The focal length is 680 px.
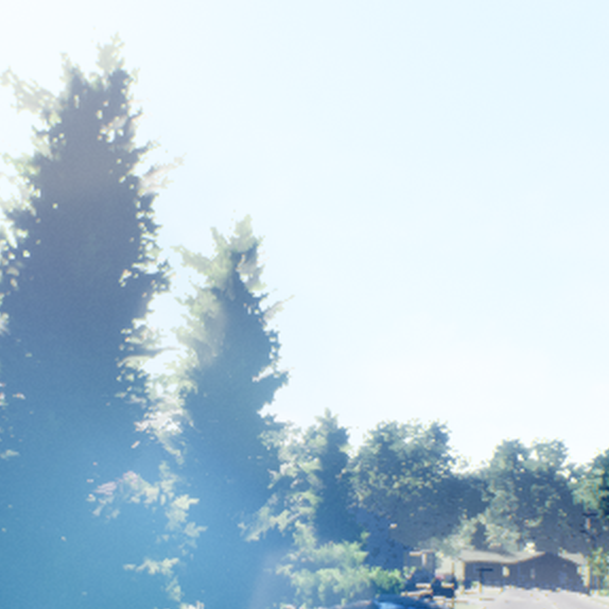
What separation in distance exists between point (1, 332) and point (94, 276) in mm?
1770

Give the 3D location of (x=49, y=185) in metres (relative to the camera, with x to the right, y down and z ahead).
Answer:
(-4.26, -1.88, 11.49)

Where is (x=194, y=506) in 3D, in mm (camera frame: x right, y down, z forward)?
(-2575, 4676, 14965)

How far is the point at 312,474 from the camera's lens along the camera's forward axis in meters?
61.6

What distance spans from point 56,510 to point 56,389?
1979 millimetres

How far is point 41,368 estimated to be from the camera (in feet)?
35.7

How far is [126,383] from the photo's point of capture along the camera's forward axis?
1033 centimetres

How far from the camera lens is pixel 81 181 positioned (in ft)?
37.8

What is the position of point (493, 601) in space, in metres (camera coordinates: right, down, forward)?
(14.56, 23.06, 50.67)

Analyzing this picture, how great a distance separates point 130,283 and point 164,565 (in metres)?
4.85

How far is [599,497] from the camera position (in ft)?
216

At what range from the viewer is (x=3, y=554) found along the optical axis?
8.21 m

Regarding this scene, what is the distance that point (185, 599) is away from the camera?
13902 millimetres

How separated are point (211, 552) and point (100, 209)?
25.0 ft

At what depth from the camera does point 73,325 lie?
33.6 feet

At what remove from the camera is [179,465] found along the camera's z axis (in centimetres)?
1581

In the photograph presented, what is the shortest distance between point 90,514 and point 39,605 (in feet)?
5.39

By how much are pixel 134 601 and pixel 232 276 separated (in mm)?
9180
